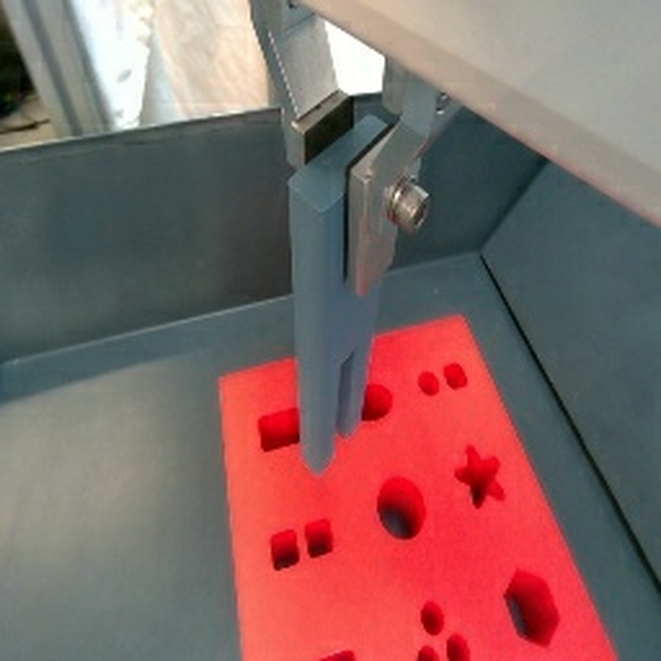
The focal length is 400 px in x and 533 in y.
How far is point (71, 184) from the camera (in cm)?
33.6
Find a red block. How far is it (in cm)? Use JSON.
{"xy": [429, 533], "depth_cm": 28.2}
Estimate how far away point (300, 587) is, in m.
0.26
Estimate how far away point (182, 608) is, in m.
0.30
